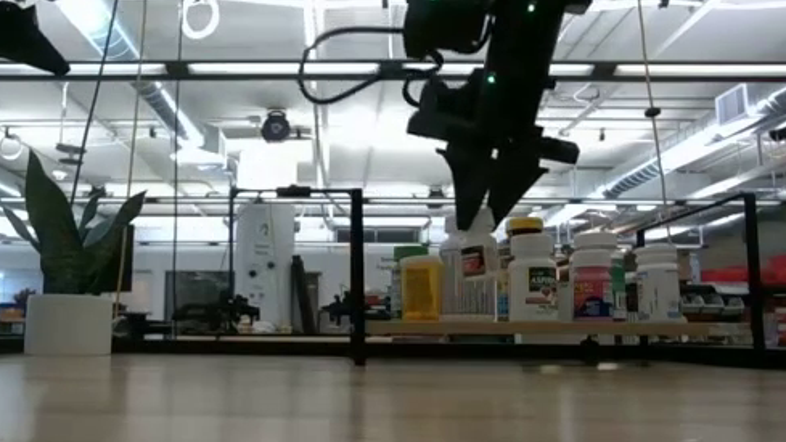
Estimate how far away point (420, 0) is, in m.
0.454
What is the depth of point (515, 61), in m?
0.443
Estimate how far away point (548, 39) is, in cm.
44.0
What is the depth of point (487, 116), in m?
0.461
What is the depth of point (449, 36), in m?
0.461
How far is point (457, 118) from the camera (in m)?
0.417
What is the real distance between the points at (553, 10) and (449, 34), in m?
0.085
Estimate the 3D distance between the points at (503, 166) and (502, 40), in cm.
11.5
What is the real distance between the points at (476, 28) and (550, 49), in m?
0.065
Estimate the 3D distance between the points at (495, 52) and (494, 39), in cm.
1.2
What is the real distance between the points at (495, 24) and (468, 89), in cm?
5.6
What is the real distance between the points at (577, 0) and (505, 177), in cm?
15.5
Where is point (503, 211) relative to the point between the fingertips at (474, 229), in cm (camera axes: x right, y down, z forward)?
2.6, -1.6, -0.7
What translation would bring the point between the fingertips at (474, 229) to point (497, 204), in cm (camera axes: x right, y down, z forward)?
2.2, -2.3, 0.0
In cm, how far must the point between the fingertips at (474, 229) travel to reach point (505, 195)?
4.3
